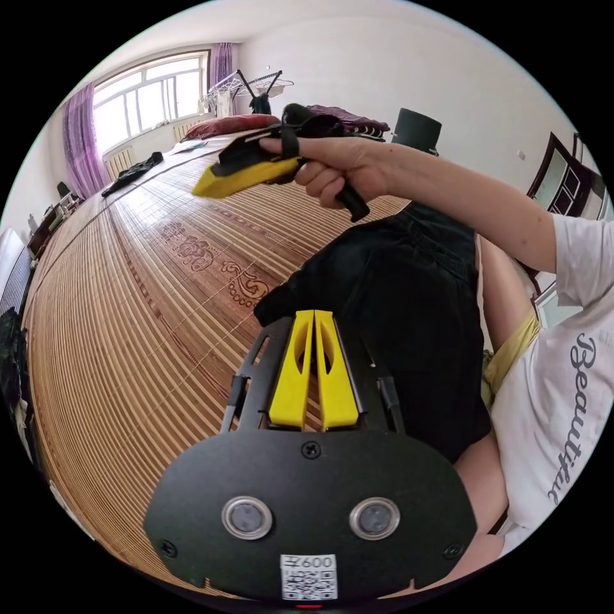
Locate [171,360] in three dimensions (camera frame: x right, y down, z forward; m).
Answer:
(-0.243, 0.084, 0.253)

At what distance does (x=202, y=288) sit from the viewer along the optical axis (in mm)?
329

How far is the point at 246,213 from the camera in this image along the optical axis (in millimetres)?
462

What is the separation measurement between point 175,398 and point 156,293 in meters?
0.232

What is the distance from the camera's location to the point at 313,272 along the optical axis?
33.7cm

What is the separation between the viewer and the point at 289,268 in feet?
1.228

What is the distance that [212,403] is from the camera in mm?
233

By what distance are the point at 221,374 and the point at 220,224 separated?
40.1 cm

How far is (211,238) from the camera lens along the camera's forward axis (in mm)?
402

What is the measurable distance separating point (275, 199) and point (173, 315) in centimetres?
46.2

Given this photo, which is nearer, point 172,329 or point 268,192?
point 172,329

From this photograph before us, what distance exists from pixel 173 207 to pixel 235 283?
1.592ft

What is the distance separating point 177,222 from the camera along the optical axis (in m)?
0.432

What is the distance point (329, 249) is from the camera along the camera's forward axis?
1.228 ft

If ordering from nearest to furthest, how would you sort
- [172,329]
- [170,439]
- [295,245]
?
[170,439] < [172,329] < [295,245]

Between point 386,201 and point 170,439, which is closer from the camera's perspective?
point 170,439

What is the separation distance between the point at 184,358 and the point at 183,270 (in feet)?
0.678

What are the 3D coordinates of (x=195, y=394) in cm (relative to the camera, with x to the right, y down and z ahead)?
(-18.2, 13.1, 23.5)

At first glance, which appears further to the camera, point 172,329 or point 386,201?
point 386,201

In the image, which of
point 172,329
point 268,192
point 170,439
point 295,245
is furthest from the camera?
point 268,192

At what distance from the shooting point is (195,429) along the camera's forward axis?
20.8 centimetres

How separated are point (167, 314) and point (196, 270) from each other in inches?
4.61

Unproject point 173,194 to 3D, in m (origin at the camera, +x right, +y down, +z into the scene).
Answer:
(-0.577, -0.500, 0.530)
